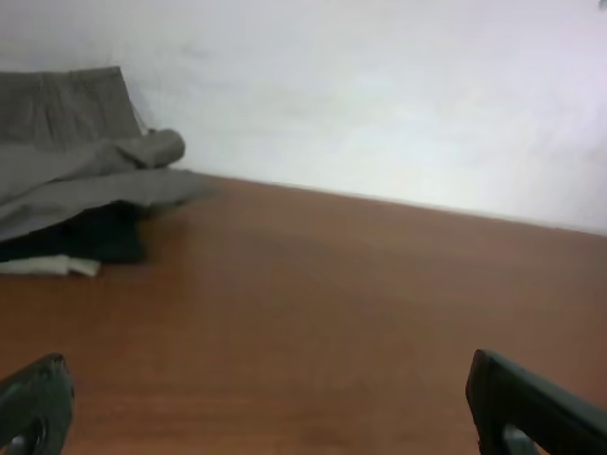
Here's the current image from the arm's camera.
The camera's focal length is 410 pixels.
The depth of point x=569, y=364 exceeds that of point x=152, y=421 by 163 mm.
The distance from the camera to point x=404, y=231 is 593 mm.
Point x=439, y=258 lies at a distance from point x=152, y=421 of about 409 mm.
